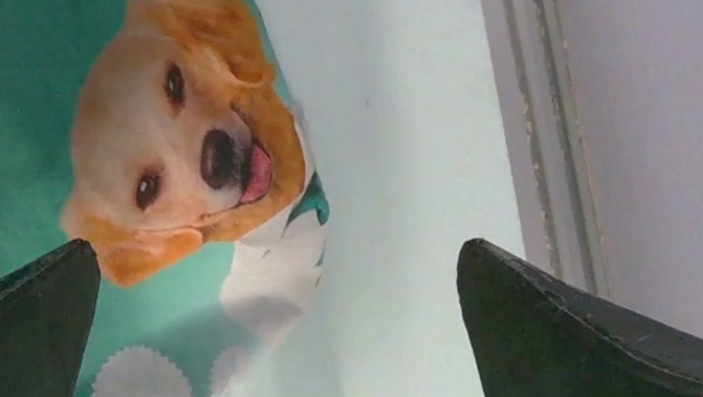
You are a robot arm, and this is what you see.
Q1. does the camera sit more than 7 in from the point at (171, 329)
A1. Yep.

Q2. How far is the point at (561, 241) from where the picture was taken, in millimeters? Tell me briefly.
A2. Looking through the camera, the point at (561, 241) is about 516 mm away.

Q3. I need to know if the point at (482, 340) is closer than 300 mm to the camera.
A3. Yep.

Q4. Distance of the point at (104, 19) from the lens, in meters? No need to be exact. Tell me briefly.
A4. The point at (104, 19) lies at roughly 0.18 m from the camera.

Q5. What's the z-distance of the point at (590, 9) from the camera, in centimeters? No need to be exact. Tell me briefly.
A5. The point at (590, 9) has a depth from the camera of 51 cm.

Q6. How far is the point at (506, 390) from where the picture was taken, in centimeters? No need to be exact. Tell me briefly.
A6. Relative to the camera, the point at (506, 390) sits at a depth of 12 cm.

